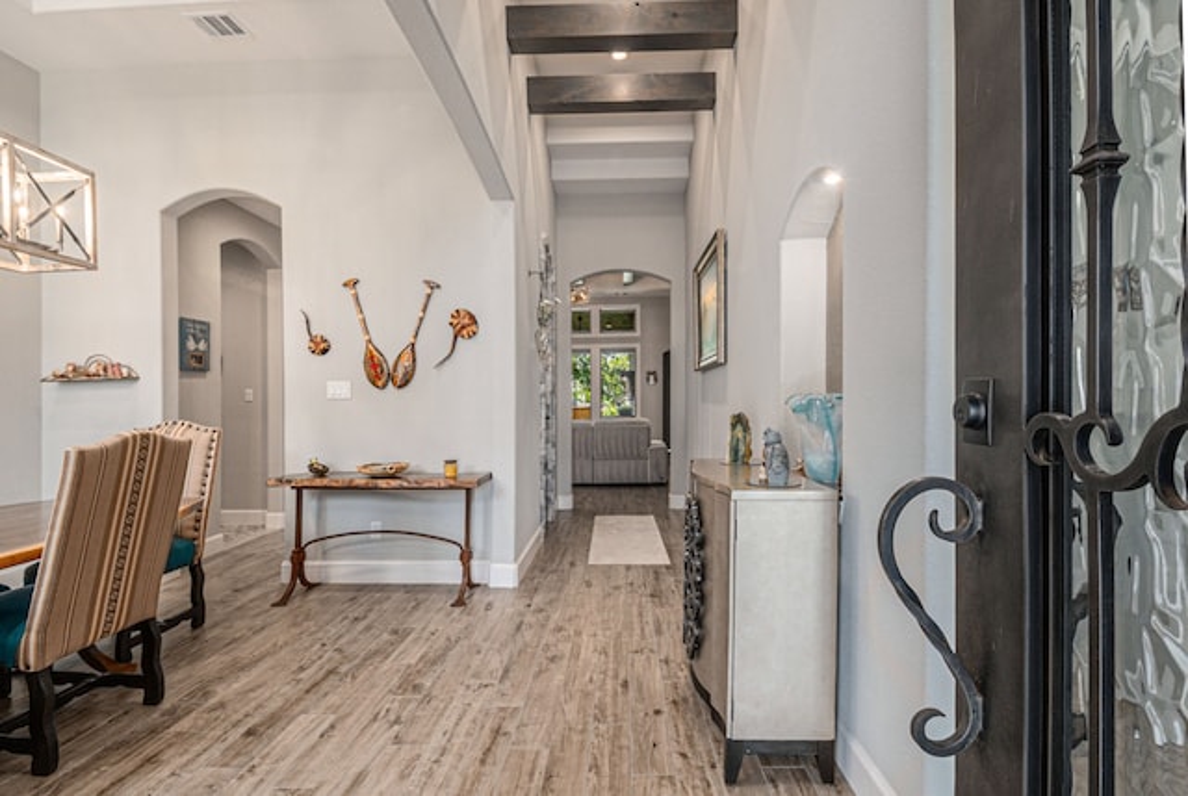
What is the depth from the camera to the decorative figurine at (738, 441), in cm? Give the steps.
Opposite edges: (740, 411), (740, 465)
Real size across the view ≈ 21.6 cm
Size in the image = 465 - 411 = 54 px
Focal length ≈ 640 px
Distance = focal length * real size / size in the image = 640 * 21.6 / 54 = 256.0 cm
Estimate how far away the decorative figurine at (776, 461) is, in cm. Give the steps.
Opposite edges: (774, 429), (778, 487)
Real size across the view ≈ 18.2 cm
Size in the image = sqrt((778 - 774)^2 + (487 - 429)^2) = 58 px
Distance = focal length * real size / size in the image = 640 * 18.2 / 58 = 200.8 cm
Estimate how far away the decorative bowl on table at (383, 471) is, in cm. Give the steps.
Opposite edges: (356, 470), (408, 468)
Real size across the view ≈ 31.3 cm
Size in the image = sqrt((408 - 356)^2 + (470 - 468)^2) = 52 px
Distance = focal length * real size / size in the image = 640 * 31.3 / 52 = 385.2 cm
